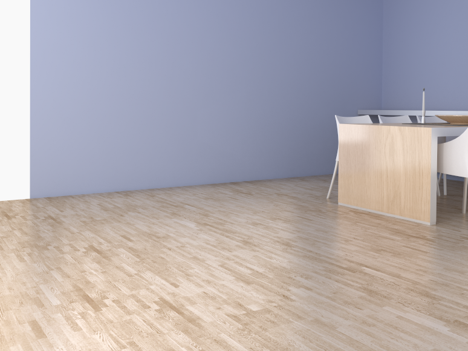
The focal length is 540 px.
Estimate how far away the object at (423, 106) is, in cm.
519.6
